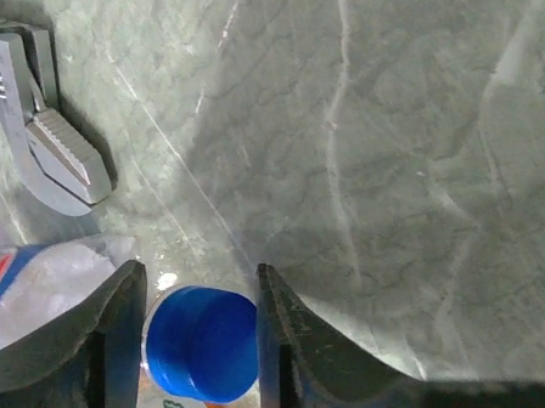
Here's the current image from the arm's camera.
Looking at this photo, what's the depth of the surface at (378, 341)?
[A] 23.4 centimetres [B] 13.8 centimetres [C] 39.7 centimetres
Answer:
[B] 13.8 centimetres
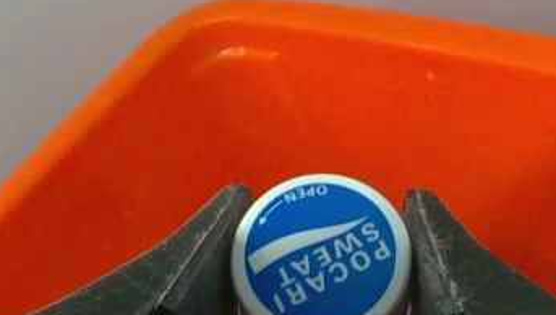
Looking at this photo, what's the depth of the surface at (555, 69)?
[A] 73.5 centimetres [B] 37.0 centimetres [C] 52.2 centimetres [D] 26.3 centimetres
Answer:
[D] 26.3 centimetres
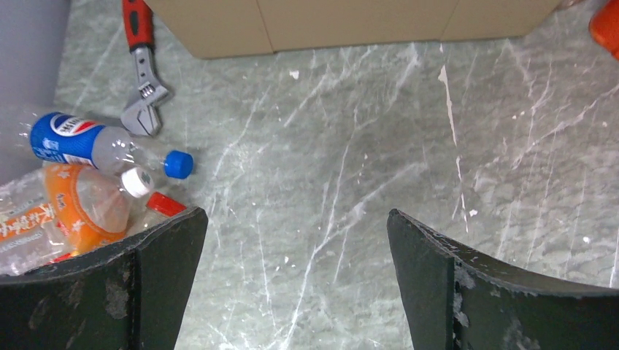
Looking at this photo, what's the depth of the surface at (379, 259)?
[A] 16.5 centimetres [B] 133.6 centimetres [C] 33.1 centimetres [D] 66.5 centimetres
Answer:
[C] 33.1 centimetres
